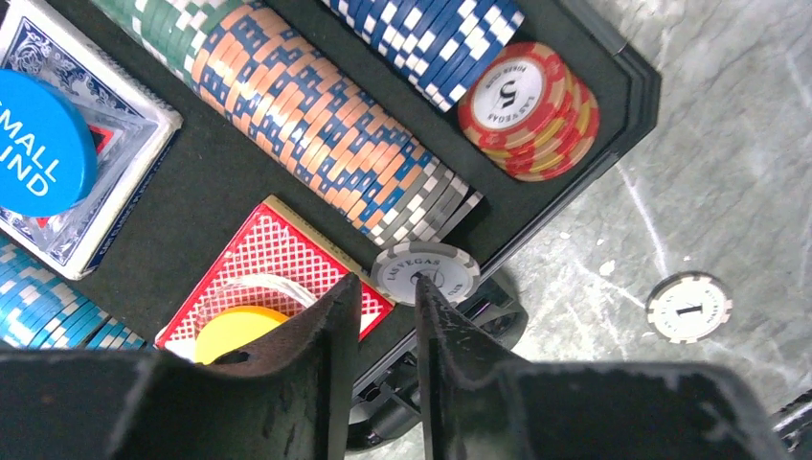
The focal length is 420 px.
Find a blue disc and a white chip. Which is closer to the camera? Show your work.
Blue disc: at (38, 158), depth ≈ 13.9 cm
White chip: at (687, 306), depth ≈ 20.9 cm
Compare the depths: 13.9 < 20.9
Closer to the camera: blue disc
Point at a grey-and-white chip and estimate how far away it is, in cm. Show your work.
Location: (436, 267)
Edge pixels: (371, 273), (480, 273)
Size in pixels = 480 − 371 = 109 px
True size ≈ 3.9 cm
Distance from the camera = focal length × true size ÷ size in pixels = 420 × 3.9 ÷ 109 = 15.0 cm
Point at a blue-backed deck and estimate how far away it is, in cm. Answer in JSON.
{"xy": [124, 115], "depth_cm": 14.5}
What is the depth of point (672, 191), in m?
0.193
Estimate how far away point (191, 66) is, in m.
0.130
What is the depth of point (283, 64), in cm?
12.9
